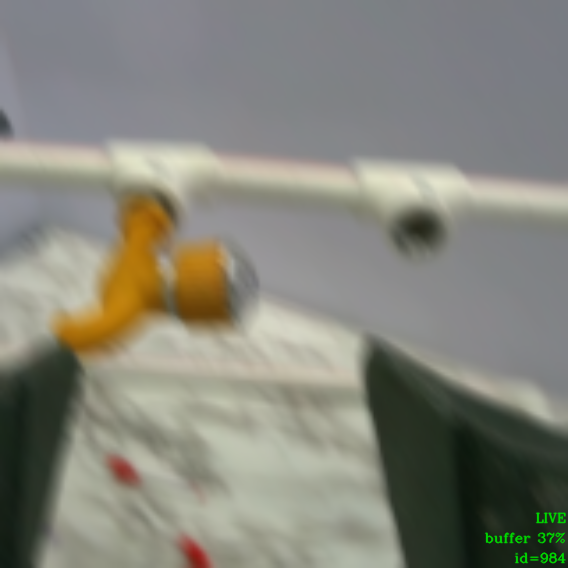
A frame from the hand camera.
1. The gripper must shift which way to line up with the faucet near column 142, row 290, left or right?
Left.
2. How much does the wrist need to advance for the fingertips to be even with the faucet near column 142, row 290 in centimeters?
Approximately 6.2 cm.
